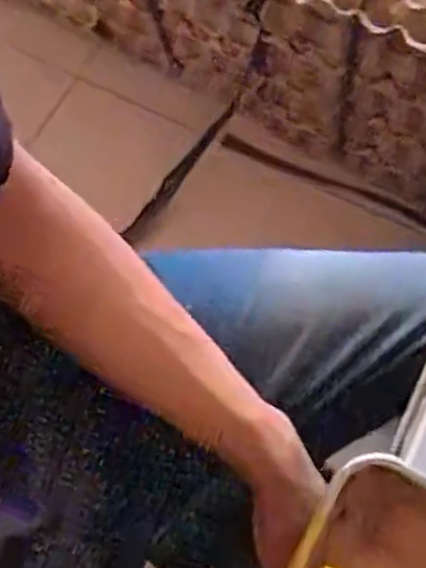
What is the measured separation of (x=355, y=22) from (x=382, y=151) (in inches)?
9.57

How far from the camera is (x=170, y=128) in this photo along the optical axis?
121.9cm

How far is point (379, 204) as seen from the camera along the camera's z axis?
3.534 feet

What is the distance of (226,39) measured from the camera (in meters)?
0.951

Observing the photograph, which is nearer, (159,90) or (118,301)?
(118,301)

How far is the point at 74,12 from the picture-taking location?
1.115 meters

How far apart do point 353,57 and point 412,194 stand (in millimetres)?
256

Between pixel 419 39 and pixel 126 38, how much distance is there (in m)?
0.507

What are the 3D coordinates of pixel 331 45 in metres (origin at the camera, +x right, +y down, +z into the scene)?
(0.143, -0.288, 0.854)

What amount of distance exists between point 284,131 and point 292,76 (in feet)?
0.440

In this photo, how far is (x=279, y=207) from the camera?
1.196 meters

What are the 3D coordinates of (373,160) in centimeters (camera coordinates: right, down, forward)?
(22.7, -17.5, 101.5)

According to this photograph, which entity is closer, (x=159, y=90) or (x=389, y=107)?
(x=389, y=107)

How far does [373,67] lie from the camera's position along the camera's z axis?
851 mm

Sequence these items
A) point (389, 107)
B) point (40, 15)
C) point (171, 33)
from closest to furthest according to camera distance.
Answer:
point (389, 107) → point (171, 33) → point (40, 15)

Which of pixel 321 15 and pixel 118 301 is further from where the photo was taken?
pixel 321 15

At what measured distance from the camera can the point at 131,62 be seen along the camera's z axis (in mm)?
1158

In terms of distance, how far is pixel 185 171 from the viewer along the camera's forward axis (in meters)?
1.263

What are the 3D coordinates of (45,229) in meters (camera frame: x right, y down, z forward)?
(-0.091, -0.031, 0.405)

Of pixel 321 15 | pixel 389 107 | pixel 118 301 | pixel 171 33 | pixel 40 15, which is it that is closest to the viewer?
pixel 118 301

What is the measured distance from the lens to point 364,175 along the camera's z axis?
3.455ft

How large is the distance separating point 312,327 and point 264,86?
1.871ft

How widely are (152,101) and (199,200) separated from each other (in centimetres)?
19.2
